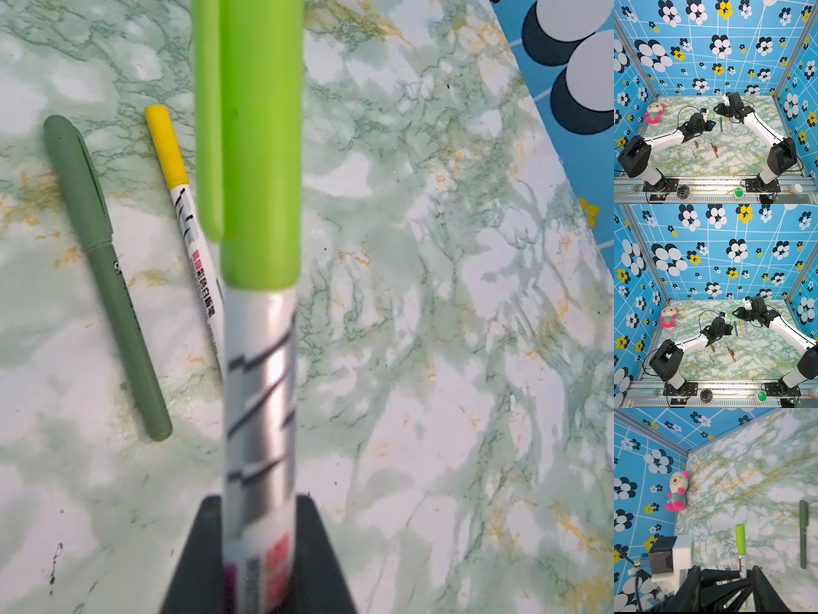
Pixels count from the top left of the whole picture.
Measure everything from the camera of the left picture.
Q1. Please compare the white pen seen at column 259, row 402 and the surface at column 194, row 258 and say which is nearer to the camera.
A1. The white pen seen at column 259, row 402

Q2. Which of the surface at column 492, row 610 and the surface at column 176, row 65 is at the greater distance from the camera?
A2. The surface at column 492, row 610

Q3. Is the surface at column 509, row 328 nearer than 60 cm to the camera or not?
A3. Yes

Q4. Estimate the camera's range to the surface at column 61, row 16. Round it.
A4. 24 cm

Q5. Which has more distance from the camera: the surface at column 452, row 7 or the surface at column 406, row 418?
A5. The surface at column 452, row 7

